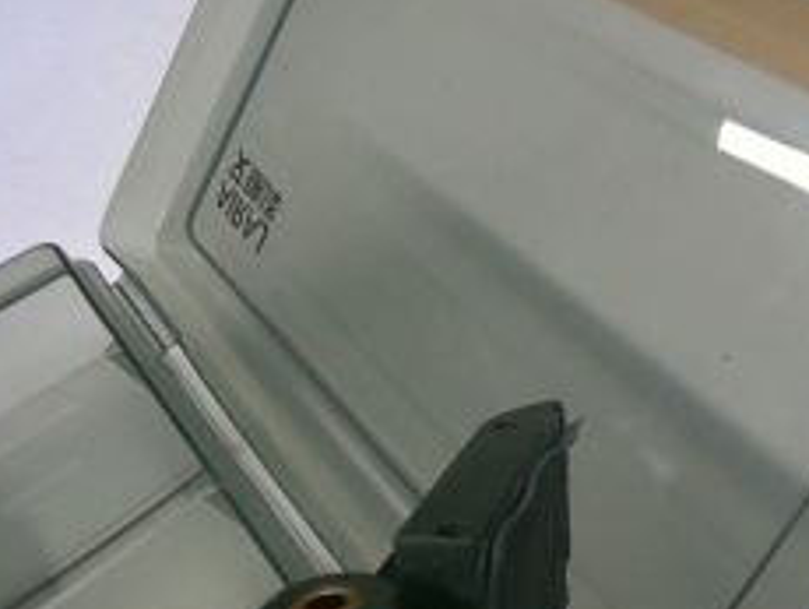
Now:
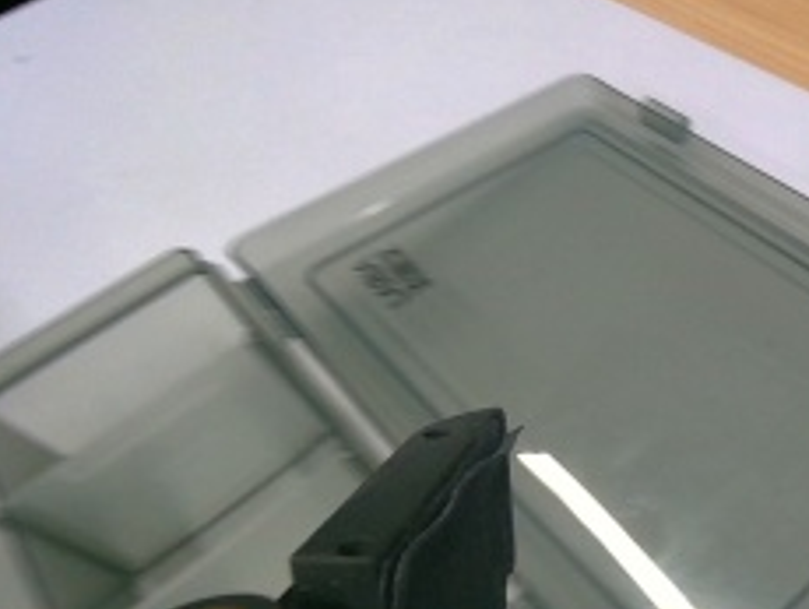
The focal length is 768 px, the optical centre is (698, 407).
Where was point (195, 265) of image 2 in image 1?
[64, 265]
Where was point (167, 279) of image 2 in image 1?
[29, 283]
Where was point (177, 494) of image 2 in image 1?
[34, 531]
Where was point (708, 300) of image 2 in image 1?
[660, 307]
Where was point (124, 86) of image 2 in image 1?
[30, 66]
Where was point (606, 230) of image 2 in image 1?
[550, 228]
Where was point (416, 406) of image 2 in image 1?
[327, 426]
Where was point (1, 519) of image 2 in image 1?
out of view
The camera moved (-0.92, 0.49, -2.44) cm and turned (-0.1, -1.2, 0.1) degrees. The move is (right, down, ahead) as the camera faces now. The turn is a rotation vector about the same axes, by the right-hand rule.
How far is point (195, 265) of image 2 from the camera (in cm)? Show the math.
In image 1: (64, 265)
Lens distortion: small
With the camera's turn undone = (64, 265) rotated by (0.1, 1.2, -0.1) degrees = (90, 267)
Parallax in x = 90 - 195 = -105 px
Pixels from centre = 90 - 698 = -608 px
Depth = (focal length * move right - pixels from centre * move ahead) / parallax = (768 * (-0.92) - (-608) * (-2.44)) / (-105) = (-706.56 - 1483.52) / (-105) = -2190.08 / (-105) = 20.9 cm
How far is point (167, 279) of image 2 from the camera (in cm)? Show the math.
In image 1: (29, 283)
Lens distortion: small
With the camera's turn undone = (29, 283) rotated by (0.1, 1.2, -0.1) degrees = (56, 285)
Parallax in x = 56 - 167 = -111 px
Pixels from centre = 56 - 698 = -642 px
Depth = (focal length * move right - pixels from centre * move ahead) / parallax = (768 * (-0.92) - (-642) * (-2.44)) / (-111) = (-706.56 - 1566.48) / (-111) = -2273.04 / (-111) = 20.5 cm
